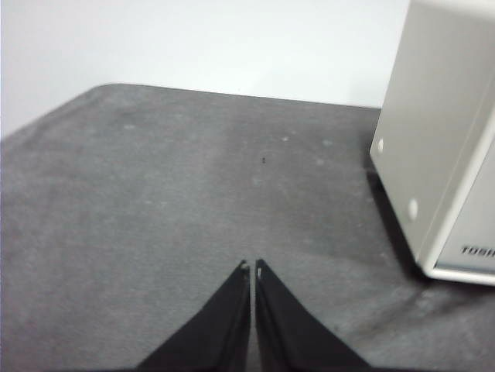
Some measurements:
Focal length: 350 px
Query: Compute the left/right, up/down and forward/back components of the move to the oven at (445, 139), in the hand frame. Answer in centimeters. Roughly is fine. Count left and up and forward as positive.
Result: (-14, +1, +15)
